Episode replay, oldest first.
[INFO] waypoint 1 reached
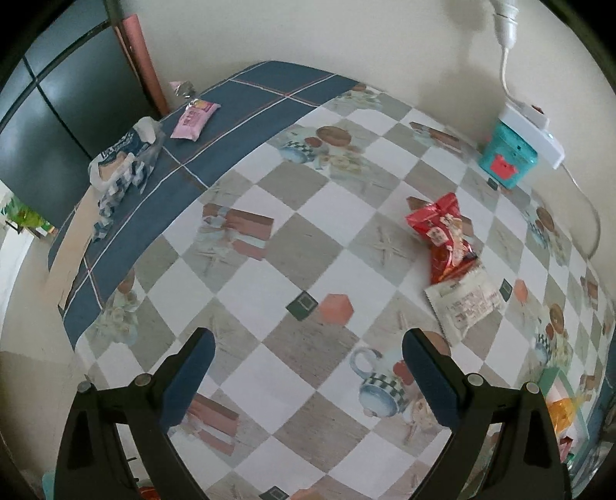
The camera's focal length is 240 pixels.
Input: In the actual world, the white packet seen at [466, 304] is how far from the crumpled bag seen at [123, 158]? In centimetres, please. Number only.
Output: 50.3
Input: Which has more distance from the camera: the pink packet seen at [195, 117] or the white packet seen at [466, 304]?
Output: pink packet
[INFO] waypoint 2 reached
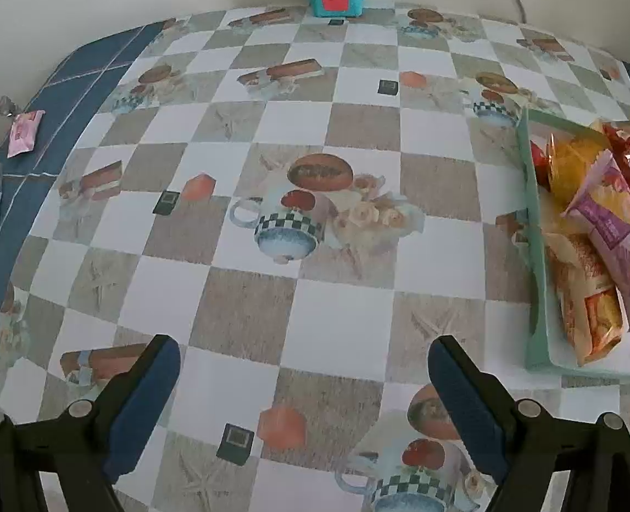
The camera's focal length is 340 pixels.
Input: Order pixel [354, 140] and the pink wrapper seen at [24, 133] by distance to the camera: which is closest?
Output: pixel [354, 140]
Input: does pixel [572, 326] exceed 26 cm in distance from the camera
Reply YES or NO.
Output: NO
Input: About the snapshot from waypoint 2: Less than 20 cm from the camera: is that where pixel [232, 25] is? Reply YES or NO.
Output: NO
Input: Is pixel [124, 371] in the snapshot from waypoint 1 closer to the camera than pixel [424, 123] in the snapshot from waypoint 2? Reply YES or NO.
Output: YES
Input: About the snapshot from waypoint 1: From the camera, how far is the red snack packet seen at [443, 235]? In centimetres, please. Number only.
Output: 19.2
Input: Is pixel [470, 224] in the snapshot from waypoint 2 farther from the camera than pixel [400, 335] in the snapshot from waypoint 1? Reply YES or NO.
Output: YES
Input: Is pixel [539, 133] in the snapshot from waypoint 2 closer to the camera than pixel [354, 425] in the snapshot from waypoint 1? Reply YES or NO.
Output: NO
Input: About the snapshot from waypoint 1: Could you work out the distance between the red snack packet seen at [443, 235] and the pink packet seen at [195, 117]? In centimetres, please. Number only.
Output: 38.1
